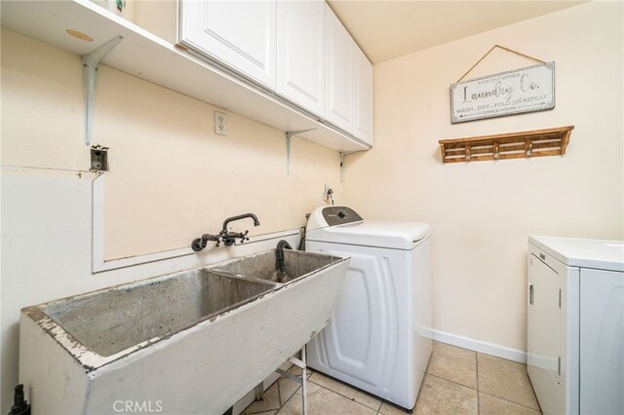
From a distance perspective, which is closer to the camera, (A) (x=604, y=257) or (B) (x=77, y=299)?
(B) (x=77, y=299)

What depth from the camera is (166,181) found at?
1146 millimetres

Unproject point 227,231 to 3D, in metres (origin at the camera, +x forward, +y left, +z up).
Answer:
(1.38, 0.46, -0.13)

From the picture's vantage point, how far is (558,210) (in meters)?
1.79

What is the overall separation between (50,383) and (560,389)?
6.23ft

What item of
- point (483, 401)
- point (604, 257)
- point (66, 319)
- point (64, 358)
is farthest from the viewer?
point (483, 401)

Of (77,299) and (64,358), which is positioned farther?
(77,299)

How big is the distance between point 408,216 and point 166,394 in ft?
7.03

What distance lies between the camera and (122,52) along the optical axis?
0.89 meters

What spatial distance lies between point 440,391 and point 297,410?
3.05ft

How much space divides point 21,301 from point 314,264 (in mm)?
1154

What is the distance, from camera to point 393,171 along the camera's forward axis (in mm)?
2398

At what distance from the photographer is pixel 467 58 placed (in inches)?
81.7

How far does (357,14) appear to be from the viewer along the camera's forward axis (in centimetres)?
182

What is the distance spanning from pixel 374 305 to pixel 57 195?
5.13 feet

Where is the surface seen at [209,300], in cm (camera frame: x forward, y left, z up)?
(116, 47, -43)

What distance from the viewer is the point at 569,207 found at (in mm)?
1759

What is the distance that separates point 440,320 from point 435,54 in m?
2.33

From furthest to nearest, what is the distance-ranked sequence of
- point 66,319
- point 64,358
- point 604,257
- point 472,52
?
point 472,52
point 604,257
point 66,319
point 64,358

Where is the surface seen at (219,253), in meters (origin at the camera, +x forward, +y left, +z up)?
(1.37, 0.50, -0.25)

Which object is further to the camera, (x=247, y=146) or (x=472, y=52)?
(x=472, y=52)

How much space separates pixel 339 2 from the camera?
1713 mm

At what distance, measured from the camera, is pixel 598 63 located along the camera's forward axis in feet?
5.54
